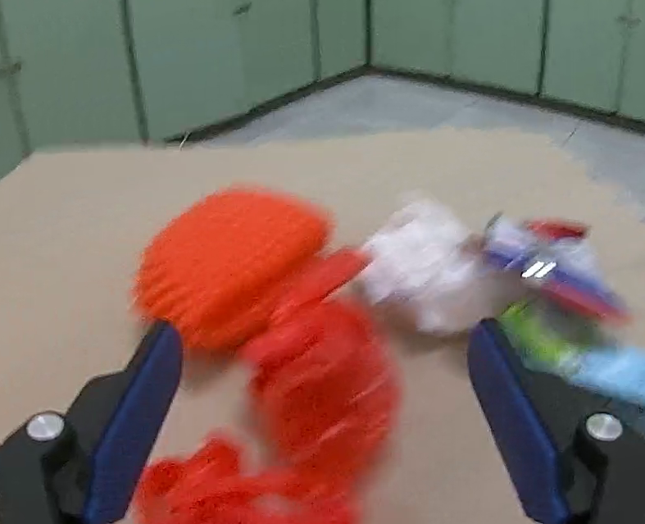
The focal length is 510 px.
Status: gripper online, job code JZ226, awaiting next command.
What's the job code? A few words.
The code is JZ226.
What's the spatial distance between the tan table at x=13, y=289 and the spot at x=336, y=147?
about 310 millimetres
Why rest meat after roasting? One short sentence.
Resting helps the meat keep its juices when it is cut.
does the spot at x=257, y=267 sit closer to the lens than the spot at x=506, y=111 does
yes
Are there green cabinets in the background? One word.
Yes
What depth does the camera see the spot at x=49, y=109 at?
about 1364 millimetres
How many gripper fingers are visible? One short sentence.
Two gripper fingers are visible.
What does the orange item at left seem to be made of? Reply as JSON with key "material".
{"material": "knitted yarn"}
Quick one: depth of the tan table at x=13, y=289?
about 307 millimetres
